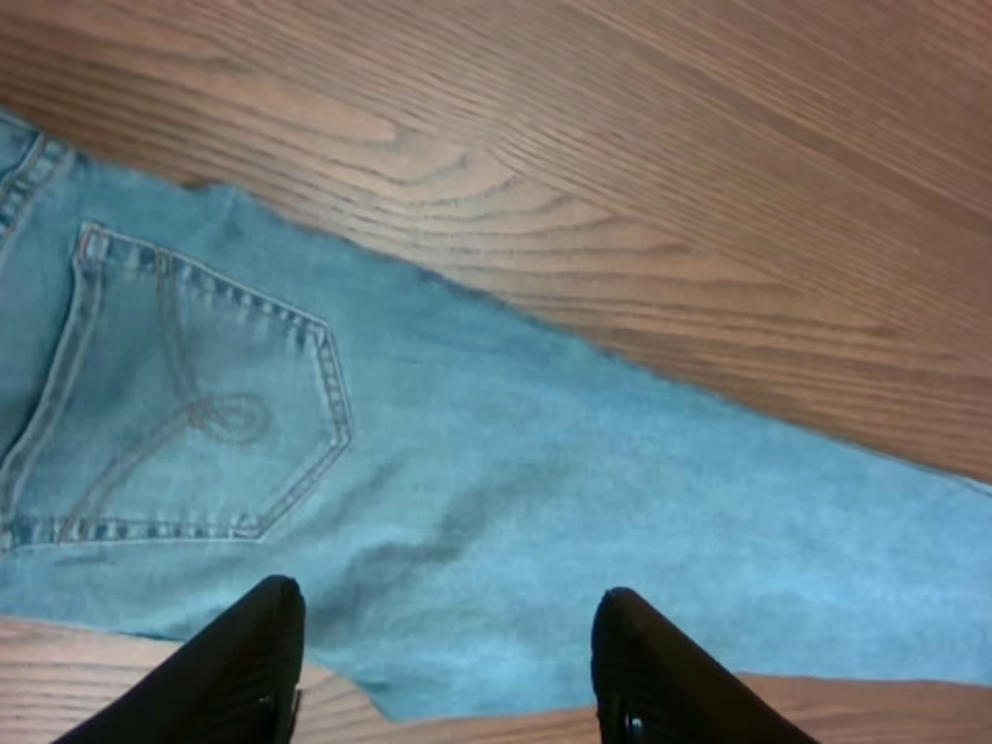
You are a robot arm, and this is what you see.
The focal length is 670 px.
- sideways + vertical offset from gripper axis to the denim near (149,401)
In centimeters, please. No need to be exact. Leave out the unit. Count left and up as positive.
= (13, -7)
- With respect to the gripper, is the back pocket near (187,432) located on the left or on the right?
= left
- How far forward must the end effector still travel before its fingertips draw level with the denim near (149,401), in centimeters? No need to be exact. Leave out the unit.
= 19
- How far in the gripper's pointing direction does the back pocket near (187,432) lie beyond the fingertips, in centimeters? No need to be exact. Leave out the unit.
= 19
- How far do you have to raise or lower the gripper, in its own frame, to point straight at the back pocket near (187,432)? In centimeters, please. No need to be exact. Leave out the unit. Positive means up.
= -9
